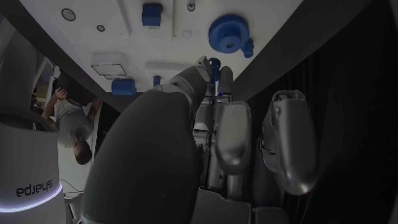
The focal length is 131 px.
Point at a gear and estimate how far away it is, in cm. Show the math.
Pixel: (228, 34)
Edge pixels: (228, 14), (228, 52)
Size in pixels = 52 − 14 = 38 px
Real size ≈ 4.7 cm
Depth = focal length × real size ÷ size in pixels = 131 × 4.7 ÷ 38 = 16.2 cm
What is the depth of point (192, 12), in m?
0.153
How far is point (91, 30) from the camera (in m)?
0.155
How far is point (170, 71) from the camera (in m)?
0.261
